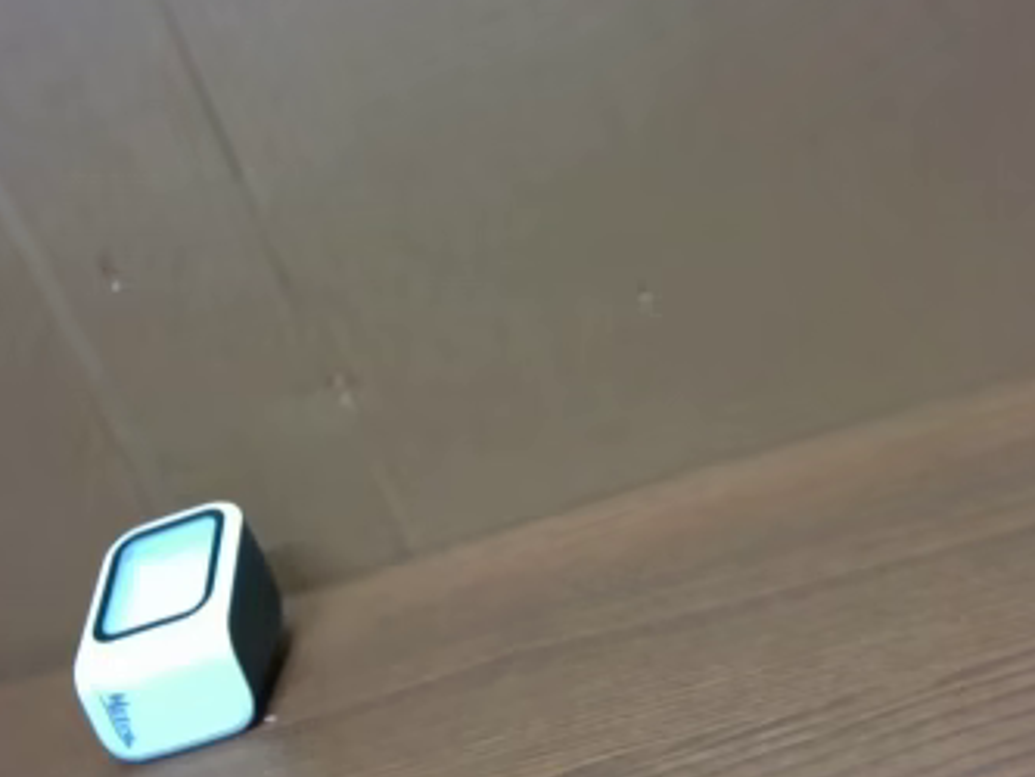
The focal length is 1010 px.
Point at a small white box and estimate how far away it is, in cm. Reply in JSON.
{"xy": [184, 623], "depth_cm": 51.7}
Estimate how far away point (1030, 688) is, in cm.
36.4
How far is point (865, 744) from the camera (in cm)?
36.6
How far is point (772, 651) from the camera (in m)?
0.43
